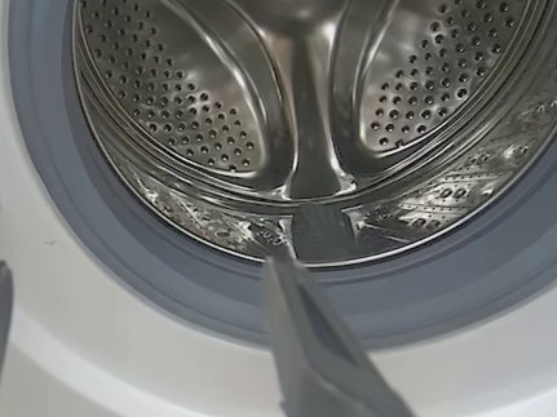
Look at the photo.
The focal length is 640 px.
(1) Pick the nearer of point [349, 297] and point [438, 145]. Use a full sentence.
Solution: Looking at point [349, 297] and point [438, 145], the camera sits closer to point [349, 297].
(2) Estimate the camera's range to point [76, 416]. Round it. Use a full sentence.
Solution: In this image, the depth of point [76, 416] is roughly 42 cm.
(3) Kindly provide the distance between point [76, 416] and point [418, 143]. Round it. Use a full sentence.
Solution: The actual distance between point [76, 416] and point [418, 143] is close to 51 cm.
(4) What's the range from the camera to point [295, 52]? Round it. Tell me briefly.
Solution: Point [295, 52] appears at a camera distance of 71 cm.
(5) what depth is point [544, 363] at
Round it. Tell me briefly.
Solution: Judging by eye, point [544, 363] is 42 cm from the camera.
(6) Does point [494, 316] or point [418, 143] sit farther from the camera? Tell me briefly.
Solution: For point [494, 316] versus point [418, 143], the deeper object is point [418, 143].
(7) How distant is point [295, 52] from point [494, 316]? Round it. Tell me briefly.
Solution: The 3D distance between point [494, 316] and point [295, 52] comes to 40 cm.
